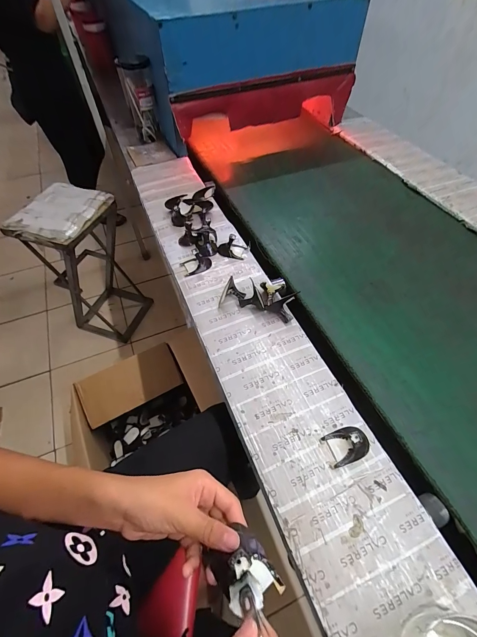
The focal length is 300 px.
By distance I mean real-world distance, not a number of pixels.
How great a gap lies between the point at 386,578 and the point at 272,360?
0.337 meters

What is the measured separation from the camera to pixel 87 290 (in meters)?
1.744

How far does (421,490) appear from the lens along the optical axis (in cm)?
46.7

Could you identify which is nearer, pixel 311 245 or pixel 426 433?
pixel 426 433

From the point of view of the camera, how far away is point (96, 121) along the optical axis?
1.540 m

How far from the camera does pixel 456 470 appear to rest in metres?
0.467

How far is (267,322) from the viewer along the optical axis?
24.45 inches

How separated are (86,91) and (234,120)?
3.014ft

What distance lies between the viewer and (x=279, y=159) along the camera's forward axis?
3.491ft

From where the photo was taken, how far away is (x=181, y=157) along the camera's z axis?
1.010 m

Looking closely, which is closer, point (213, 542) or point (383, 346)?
point (213, 542)

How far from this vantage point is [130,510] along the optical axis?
11.55 inches

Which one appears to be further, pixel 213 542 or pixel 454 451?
pixel 454 451

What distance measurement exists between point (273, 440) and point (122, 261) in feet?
5.405

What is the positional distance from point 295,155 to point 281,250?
1.723 ft

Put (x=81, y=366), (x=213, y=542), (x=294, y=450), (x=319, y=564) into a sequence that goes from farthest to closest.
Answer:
(x=81, y=366) > (x=294, y=450) > (x=319, y=564) > (x=213, y=542)

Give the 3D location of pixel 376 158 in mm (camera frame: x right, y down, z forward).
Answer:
(479, -555, 1039)

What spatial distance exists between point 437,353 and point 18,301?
6.577ft

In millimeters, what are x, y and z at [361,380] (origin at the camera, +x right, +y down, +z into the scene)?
(231, 116, 564)

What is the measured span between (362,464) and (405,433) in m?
0.106

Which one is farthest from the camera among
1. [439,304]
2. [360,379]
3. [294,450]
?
[439,304]

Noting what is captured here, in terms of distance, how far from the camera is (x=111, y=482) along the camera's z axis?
31.1 centimetres

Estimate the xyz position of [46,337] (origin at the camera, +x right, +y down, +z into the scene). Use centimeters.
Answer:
(-102.8, 10.1, 160.4)
